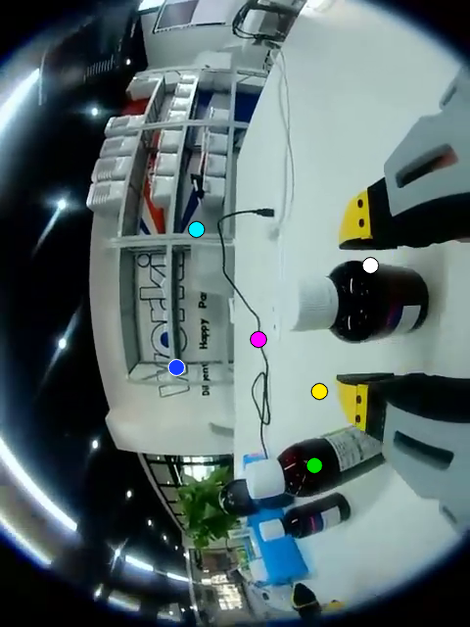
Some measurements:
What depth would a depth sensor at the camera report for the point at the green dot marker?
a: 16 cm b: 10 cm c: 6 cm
b
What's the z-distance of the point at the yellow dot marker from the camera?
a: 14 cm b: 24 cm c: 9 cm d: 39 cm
b
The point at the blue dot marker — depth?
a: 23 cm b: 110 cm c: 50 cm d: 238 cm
d
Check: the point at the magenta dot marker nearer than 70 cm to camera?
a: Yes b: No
a
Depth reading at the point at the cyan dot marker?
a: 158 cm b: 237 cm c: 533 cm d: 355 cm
b
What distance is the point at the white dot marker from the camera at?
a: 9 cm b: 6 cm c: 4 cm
a
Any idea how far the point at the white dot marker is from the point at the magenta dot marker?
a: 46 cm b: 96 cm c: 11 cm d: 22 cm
a
